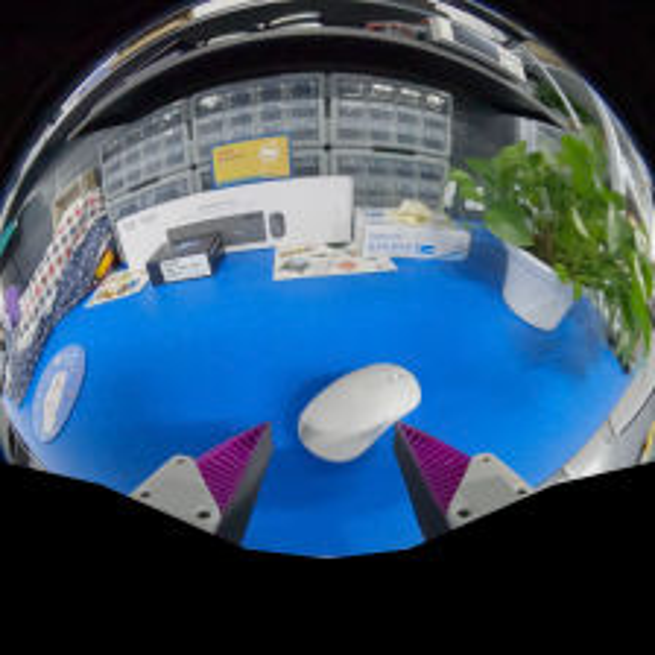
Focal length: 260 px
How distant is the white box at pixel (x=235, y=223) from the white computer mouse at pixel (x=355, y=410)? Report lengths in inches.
16.6 inches
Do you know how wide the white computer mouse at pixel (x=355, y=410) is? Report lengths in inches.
2.2 inches
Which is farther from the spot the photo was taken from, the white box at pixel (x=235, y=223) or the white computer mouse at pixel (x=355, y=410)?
the white box
